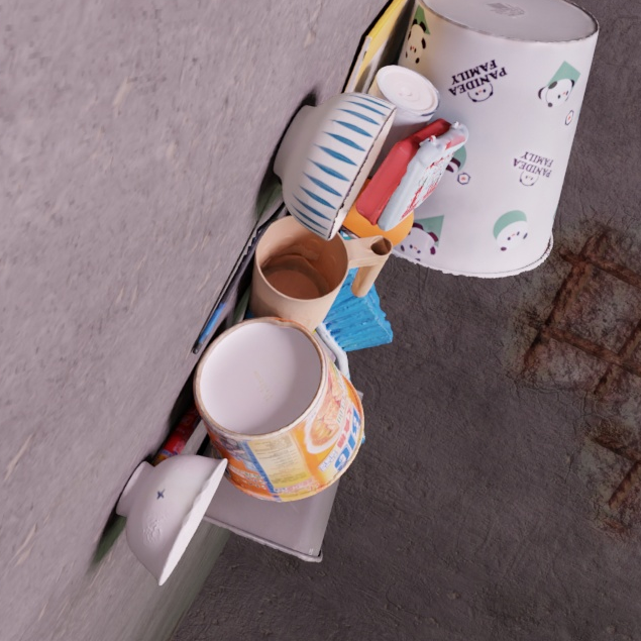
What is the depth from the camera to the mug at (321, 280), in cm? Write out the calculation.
Edge pixels: (253, 257), (373, 286)
Actual size across the line of sight ≈ 11.4 cm
Size in pixels = √((373 − 253)² + (286 − 257)²) = 123 px
Focal length ≈ 930 px
Depth = focal length × actual size ÷ size in pixels = 930 × 11.4 ÷ 123 = 86.2 cm
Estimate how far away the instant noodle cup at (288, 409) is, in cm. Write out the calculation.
Edge pixels: (277, 318), (277, 501)
Actual size across the line of sight ≈ 16.7 cm
Size in pixels = 501 − 318 = 183 px
Depth = focal length × actual size ÷ size in pixels = 930 × 16.7 ÷ 183 = 84.9 cm
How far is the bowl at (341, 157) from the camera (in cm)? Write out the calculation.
Edge pixels: (370, 95), (304, 227)
Actual size across the line of sight ≈ 11.4 cm
Size in pixels = √((370 − 304)² + (227 − 95)²) = 148 px
Depth = focal length × actual size ÷ size in pixels = 930 × 11.4 ÷ 148 = 71.6 cm
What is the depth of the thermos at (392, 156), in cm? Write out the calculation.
Edge pixels: (416, 73), (383, 236)
Actual size across the line of sight ≈ 17.1 cm
Size in pixels = √((416 − 383)² + (236 − 73)²) = 166 px
Depth = focal length × actual size ÷ size in pixels = 930 × 17.1 ÷ 166 = 95.8 cm
